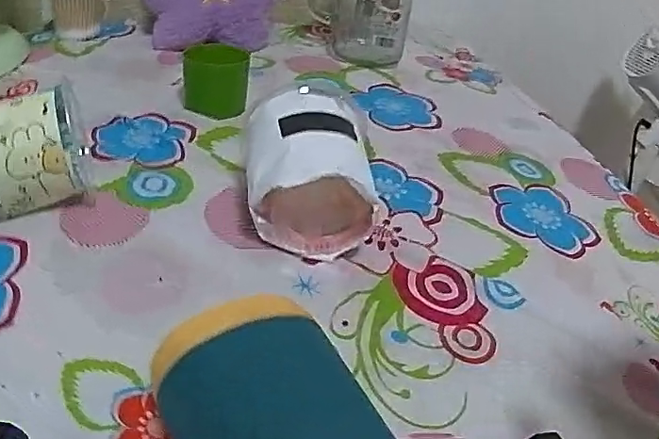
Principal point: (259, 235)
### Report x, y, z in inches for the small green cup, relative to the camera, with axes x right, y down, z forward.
(-1.6, -5.6, 16.0)

